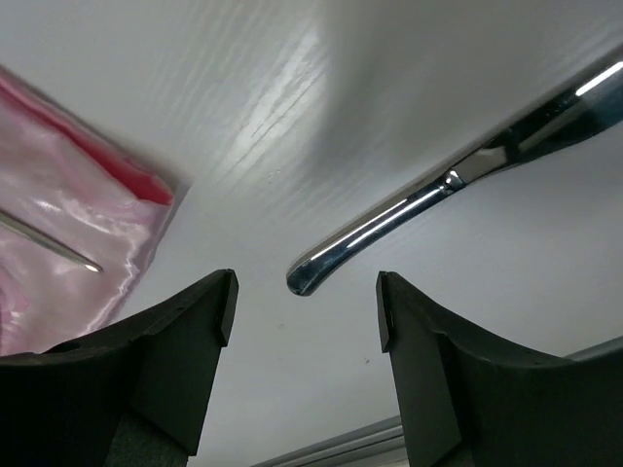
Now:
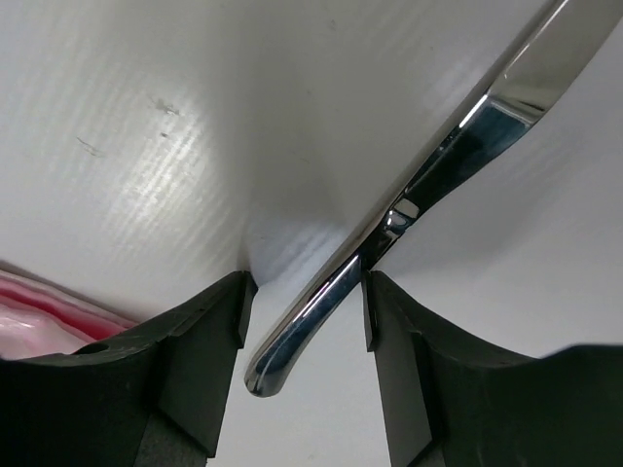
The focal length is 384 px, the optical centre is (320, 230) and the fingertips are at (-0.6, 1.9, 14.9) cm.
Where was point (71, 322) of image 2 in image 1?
[85, 146]
